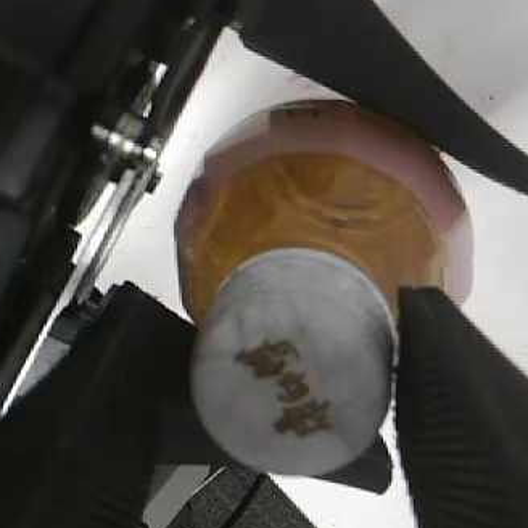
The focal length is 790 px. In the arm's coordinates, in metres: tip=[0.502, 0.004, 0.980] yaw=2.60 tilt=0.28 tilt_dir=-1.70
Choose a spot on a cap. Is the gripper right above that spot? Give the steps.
Cap: pixel (293, 361)
Where the gripper would land: (279, 352)
Gap right in the image ≈ 0.003 m
Gap up in the image ≈ 0.003 m
Image right, in the arm's axes = (cos(yaw), sin(yaw)) = (cos(2.60), sin(2.60)) = (-0.857, 0.516)
Image up, in the arm's axes = (-sin(yaw), cos(yaw)) = (-0.516, -0.857)
Move = gap right · image right + gap up · image up = 0.003 · (-0.857, 0.516) + 0.003 · (-0.516, -0.857) = (-0.004, -0.001) m
Goal = tip + move = (0.502, 0.004) + (-0.004, -0.001) = (0.498, 0.003) m
Distance to move = √((-0.004)² + (-0.001)²) = 0.004 m
Lined up (within 0.02 m)? 0.004 < 0.02, so yes
